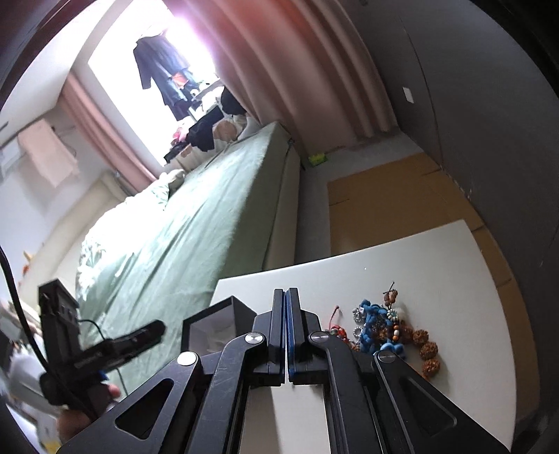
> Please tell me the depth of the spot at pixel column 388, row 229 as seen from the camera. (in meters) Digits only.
0.806
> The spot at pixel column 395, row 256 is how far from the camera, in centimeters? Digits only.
24.7
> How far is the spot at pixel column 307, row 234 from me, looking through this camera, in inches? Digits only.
41.4
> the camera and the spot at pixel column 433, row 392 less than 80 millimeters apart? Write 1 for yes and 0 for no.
1
